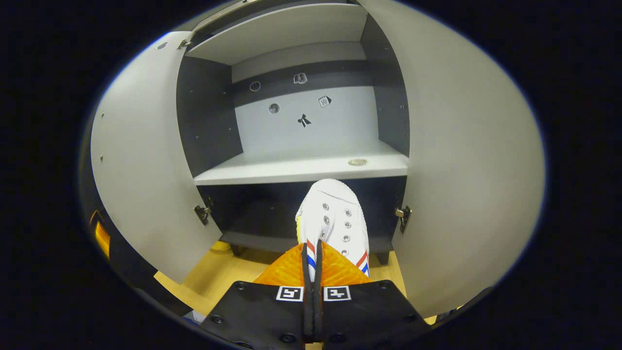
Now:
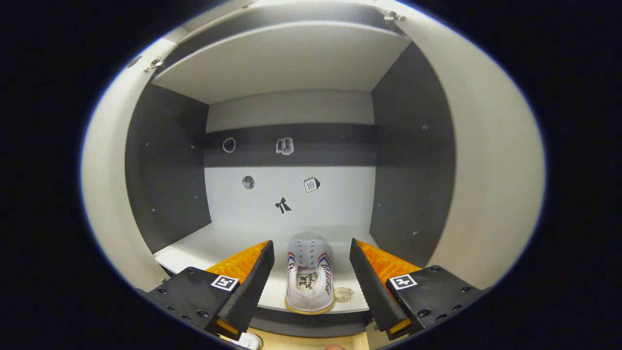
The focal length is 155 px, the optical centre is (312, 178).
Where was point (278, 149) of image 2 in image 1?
[295, 81]
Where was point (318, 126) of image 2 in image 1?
[322, 62]
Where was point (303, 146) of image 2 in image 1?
[314, 76]
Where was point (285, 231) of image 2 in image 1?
[308, 141]
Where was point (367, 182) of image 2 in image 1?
[368, 95]
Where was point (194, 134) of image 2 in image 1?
[224, 85]
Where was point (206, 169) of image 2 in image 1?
[236, 108]
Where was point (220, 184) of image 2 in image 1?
[250, 115]
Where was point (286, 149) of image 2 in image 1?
[301, 80]
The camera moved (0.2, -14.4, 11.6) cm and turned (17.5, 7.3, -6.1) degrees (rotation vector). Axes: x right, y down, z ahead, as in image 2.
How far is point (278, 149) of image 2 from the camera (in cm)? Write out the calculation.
Same point in image 1: (295, 81)
Lens distortion: too large to triangulate
Estimated depth ≈ 37.4 cm
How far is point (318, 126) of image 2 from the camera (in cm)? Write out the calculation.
Same point in image 1: (322, 62)
Lens distortion: too large to triangulate
Estimated depth ≈ 36.2 cm
